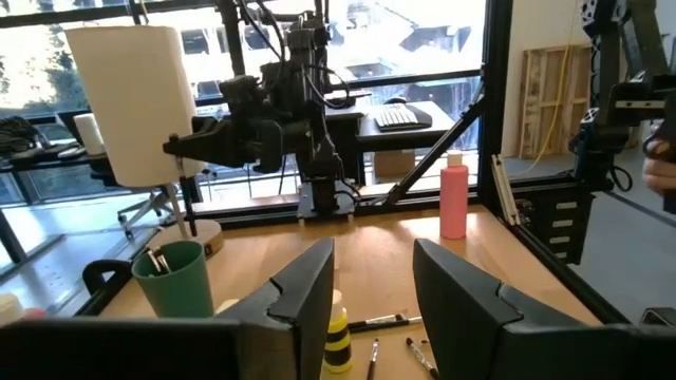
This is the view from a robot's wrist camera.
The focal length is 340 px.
Input: Which is nearest the camera out of the surface at (x=345, y=129) and the surface at (x=5, y=189)?
Output: the surface at (x=345, y=129)
Input: How far do you reckon the surface at (x=5, y=189) is from the surface at (x=43, y=22)?
Output: 1.60 m
Input: Which of these two is further from the camera: the surface at (x=492, y=92), the surface at (x=340, y=40)?
Output: the surface at (x=340, y=40)
